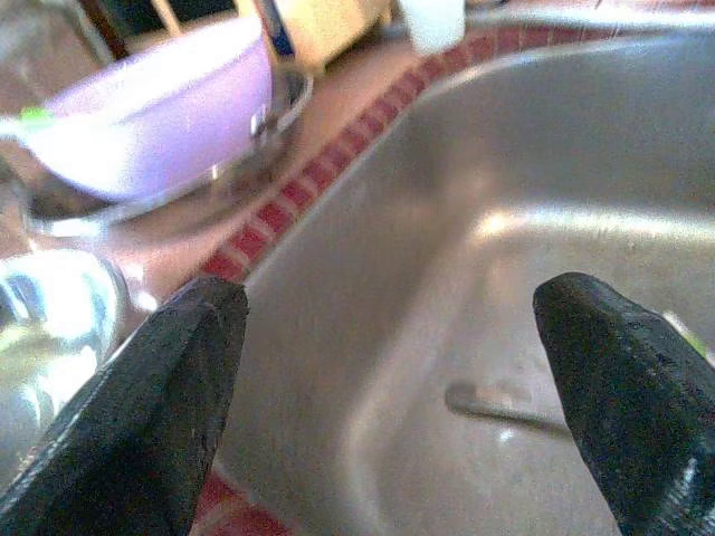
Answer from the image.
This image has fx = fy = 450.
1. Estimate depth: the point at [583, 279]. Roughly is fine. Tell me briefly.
Depth: 9 cm.
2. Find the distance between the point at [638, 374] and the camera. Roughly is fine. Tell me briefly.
7 cm from the camera.
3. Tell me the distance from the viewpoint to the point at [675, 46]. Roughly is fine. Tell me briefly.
About 23 cm from the camera.
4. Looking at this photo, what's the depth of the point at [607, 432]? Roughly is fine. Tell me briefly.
Around 7 cm.
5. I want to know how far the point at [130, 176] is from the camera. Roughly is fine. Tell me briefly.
Roughly 21 cm from the viewpoint.
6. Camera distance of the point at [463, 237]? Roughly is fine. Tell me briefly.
Roughly 32 cm from the viewpoint.
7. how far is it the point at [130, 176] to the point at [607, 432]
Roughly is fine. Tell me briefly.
Best guess: 21 cm.
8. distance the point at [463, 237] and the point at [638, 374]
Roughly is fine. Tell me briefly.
26 cm or so.
